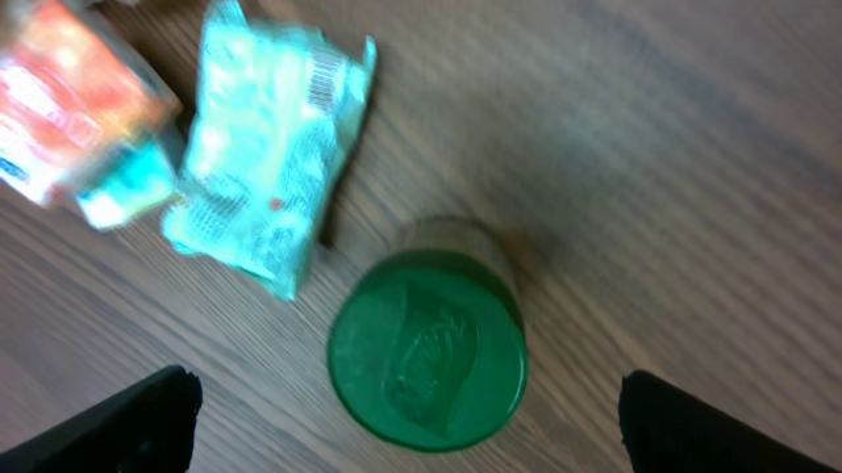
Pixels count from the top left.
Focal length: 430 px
The pale green packet near (282, 96) sits 15 cm from the gripper's fingertips.
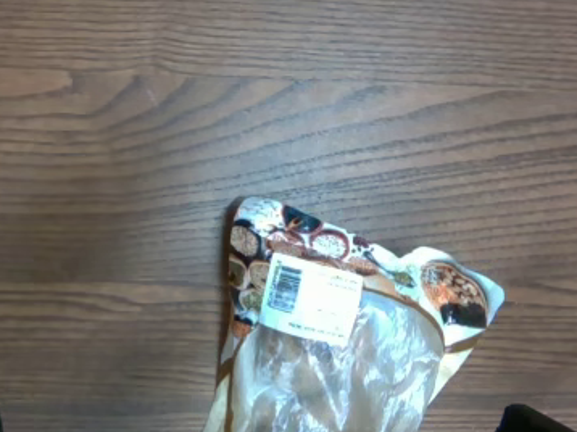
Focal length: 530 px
The snack bag near (360, 321) sits 19 cm from the gripper's fingertips.
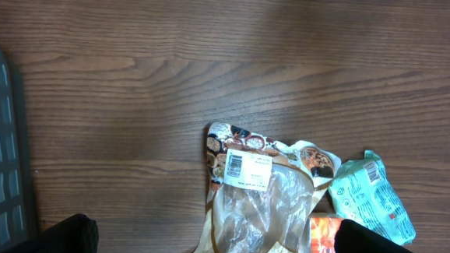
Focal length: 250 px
The white barcode label near (248, 166) sits 18 cm from the gripper's fingertips.
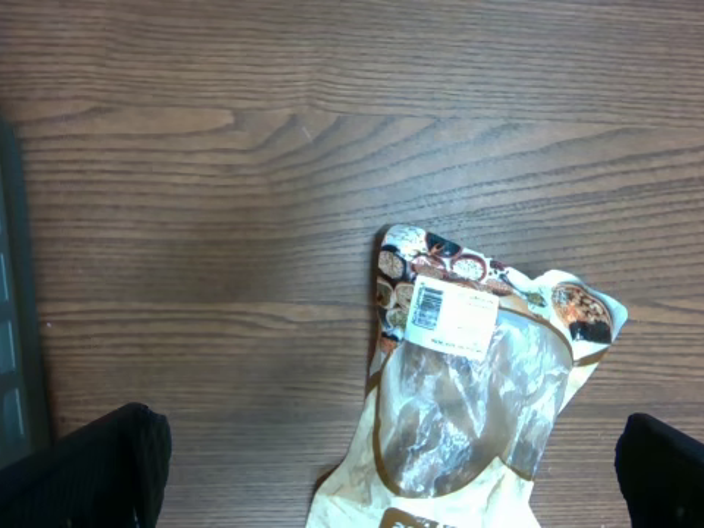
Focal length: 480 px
The white barcode label near (453, 310) sits 18 cm from the gripper's fingertips.
